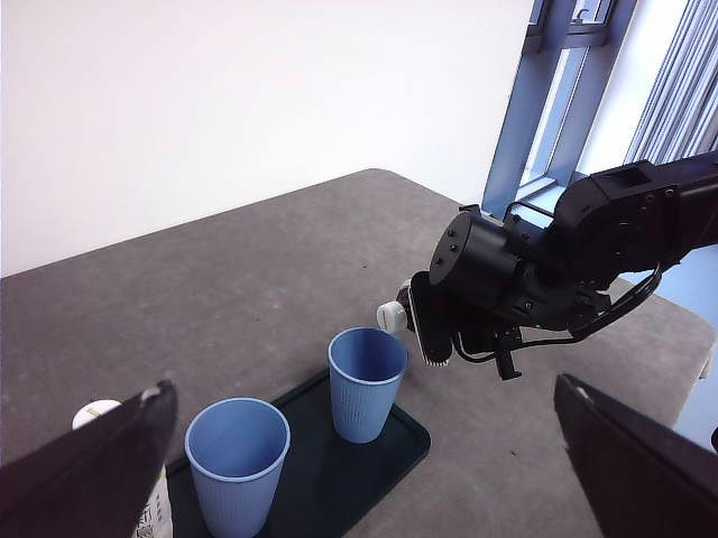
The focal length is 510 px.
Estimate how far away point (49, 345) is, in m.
0.628
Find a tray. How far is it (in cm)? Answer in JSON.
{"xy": [332, 481], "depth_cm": 52.4}
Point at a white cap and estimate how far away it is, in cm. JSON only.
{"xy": [393, 319], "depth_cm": 53.3}
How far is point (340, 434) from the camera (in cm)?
57.0
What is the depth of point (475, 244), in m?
0.400
